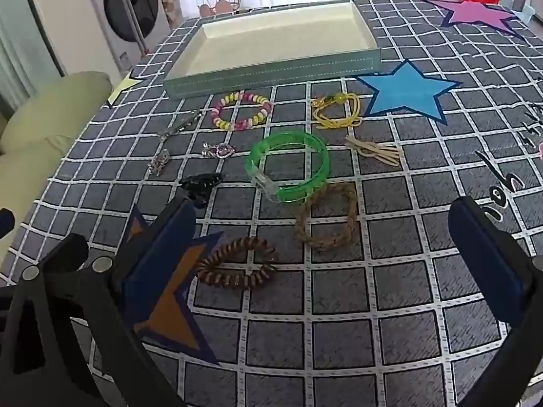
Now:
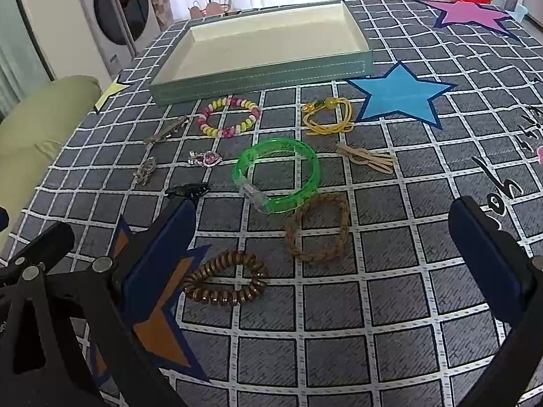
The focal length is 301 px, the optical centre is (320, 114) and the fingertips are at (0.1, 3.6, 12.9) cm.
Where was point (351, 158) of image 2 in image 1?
[359, 150]
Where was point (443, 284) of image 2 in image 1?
[446, 272]
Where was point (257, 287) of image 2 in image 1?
[267, 272]
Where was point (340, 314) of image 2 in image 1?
[346, 298]
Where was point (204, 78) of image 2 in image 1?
[216, 73]
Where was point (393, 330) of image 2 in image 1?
[397, 315]
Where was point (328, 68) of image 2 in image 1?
[337, 65]
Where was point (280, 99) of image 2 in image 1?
[291, 94]
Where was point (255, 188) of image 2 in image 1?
[267, 178]
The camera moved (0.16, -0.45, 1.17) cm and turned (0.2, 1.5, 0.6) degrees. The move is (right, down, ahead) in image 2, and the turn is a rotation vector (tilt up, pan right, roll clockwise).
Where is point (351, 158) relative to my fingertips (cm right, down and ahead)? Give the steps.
Same point in image 1: (359, 150)
Lens distortion: small
Corrected for the turn = (359, 150) rotated by (-0.2, -1.5, -0.6) degrees = (351, 151)
Parallax in y = 151 - 158 = -7 px, too small to triangulate
Depth ~ 26.6 cm
Right of the camera = (x - centre x) * depth / focal length = (351 - 320) * 26.6 / 301 = 2.7 cm
Down from the camera = (y - centre y) * depth / focal length = (158 - 114) * 26.6 / 301 = 3.9 cm
Offset = (right, down, depth) - fingertips = (2.7, 3.9, 26.6) - (0.1, 3.6, 12.9) = (2.6, 0.3, 13.7) cm
Between the fingers? no
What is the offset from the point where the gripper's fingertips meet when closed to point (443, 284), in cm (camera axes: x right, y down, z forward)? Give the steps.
Same point in image 1: (446, 272)
Lens distortion: too large to triangulate
Depth ~ 16.6 cm
Right of the camera ~ 8.3 cm
Down from the camera ~ 11.4 cm
Offset = (right, down, depth) - fingertips = (8.3, 11.4, 16.6) - (0.1, 3.6, 12.9) = (8.2, 7.8, 3.7) cm
Between the fingers? no
